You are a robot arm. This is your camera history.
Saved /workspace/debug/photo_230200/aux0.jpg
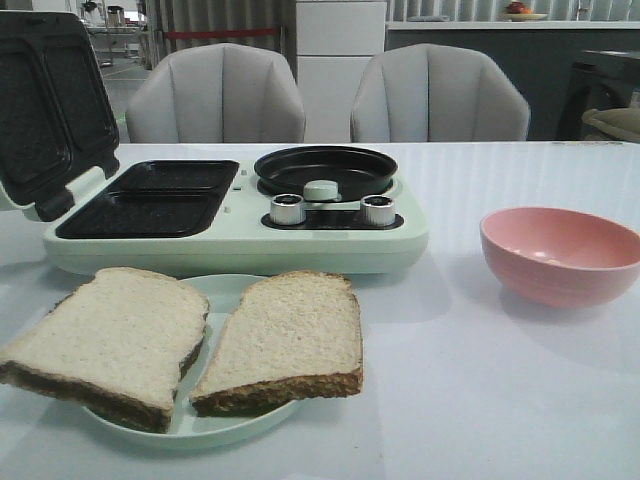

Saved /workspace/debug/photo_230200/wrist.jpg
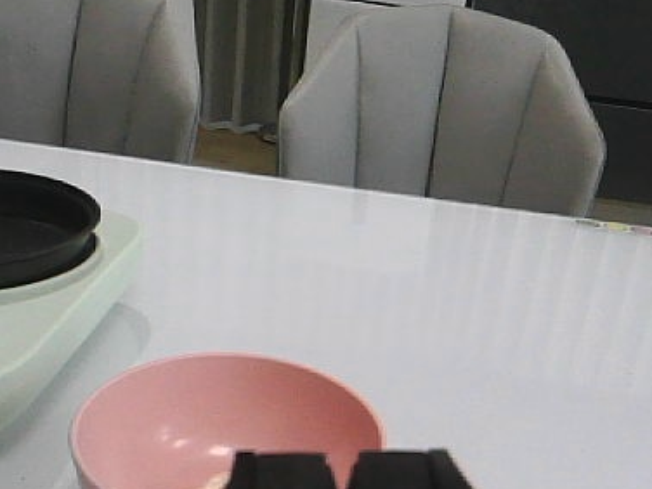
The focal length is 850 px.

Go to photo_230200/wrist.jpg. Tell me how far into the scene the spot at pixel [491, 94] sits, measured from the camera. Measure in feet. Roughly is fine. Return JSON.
{"estimate_ft": 4}

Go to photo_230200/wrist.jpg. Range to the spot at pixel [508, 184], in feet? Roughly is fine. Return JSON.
{"estimate_ft": 4}

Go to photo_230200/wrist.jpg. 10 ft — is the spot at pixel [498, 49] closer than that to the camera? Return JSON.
{"estimate": true}

